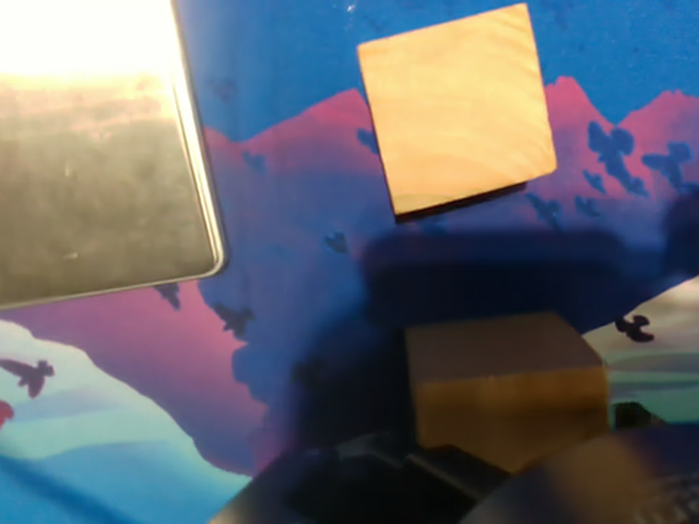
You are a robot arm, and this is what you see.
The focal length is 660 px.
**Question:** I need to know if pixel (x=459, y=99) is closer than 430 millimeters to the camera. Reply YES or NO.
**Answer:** YES

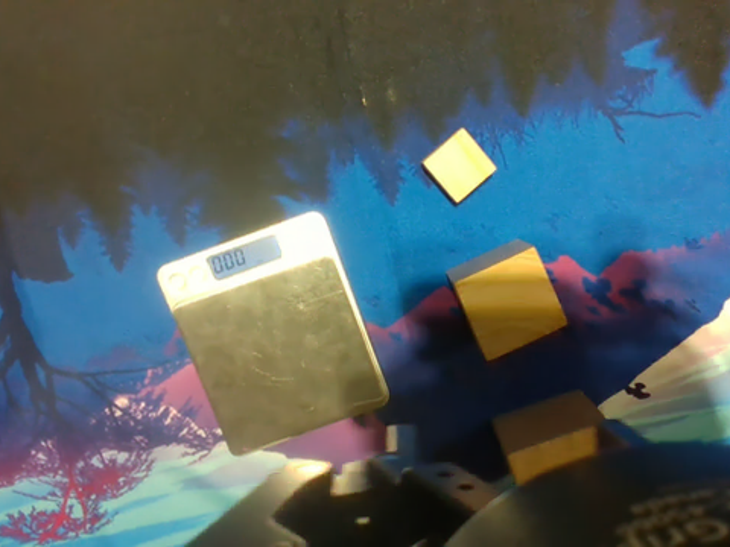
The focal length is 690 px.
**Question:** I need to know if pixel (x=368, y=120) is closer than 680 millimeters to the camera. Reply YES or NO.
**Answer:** YES

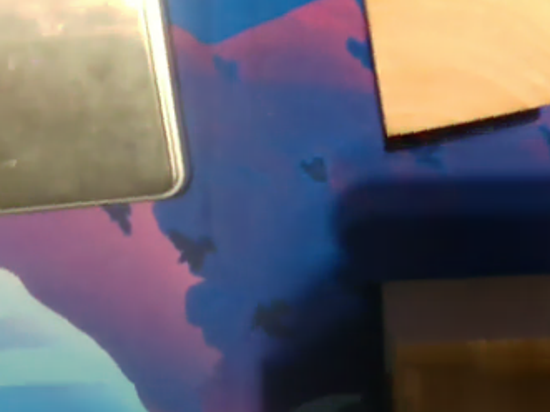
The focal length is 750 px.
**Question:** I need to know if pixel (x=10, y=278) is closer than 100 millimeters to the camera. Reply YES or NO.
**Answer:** NO

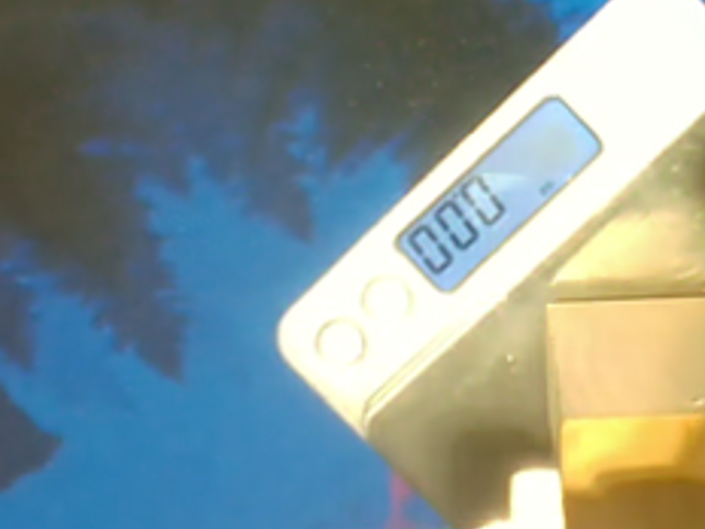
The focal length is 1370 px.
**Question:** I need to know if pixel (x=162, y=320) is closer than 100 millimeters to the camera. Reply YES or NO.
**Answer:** NO

